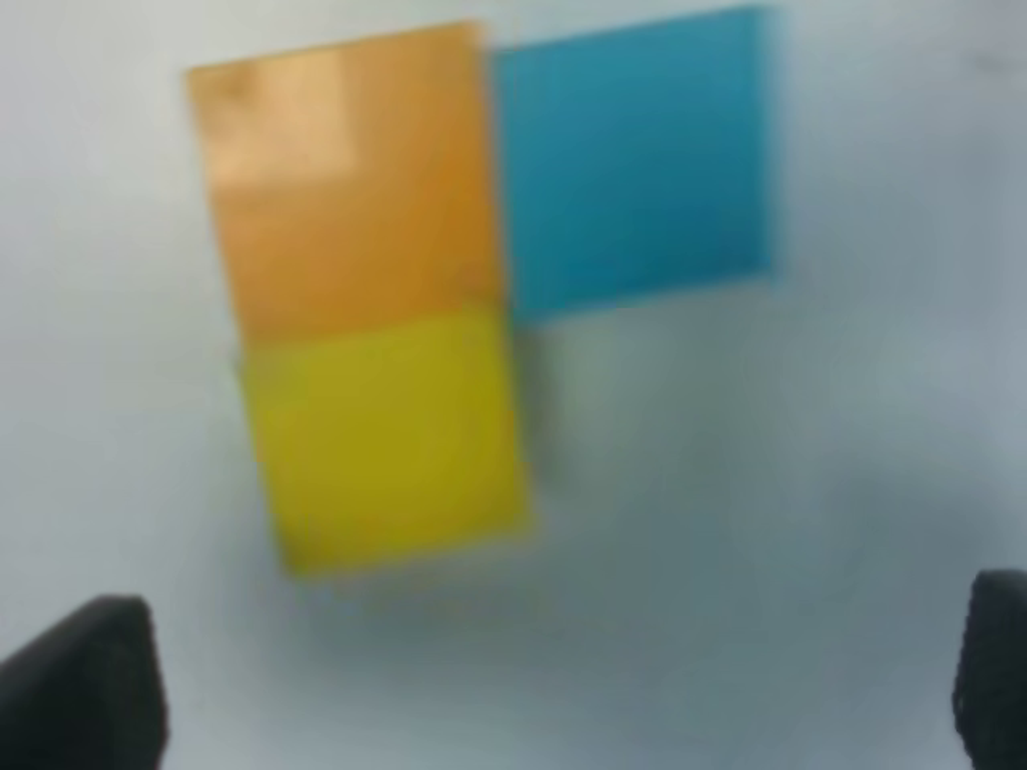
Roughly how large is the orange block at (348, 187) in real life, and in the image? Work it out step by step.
Real size: about 5.2 cm
Edges: (213, 211), (492, 162)
Apparent size = sqrt((492 - 213)^2 + (211 - 162)^2) = 283 px
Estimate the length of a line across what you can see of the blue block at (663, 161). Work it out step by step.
Real size: about 5.0 cm
Edges: (503, 185), (766, 146)
Apparent size = sqrt((766 - 503)^2 + (185 - 146)^2) = 266 px
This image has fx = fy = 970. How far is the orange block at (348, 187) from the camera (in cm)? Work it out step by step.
Distance = focal length * real size / apparent size = 970 * 5.2 / 283 = 17.8 cm
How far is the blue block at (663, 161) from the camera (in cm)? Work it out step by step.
Distance = focal length * real size / apparent size = 970 * 5.0 / 266 = 18.2 cm
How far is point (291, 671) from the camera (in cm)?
19.9
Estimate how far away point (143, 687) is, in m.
0.12
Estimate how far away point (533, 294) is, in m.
0.19
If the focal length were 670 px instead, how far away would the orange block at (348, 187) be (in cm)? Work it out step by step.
Distance = focal length * real size / apparent size = 670 * 5.2 / 283 = 12.3 cm
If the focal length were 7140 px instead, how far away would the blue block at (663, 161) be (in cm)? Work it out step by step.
Distance = focal length * real size / apparent size = 7140 * 5.0 / 266 = 134.2 cm
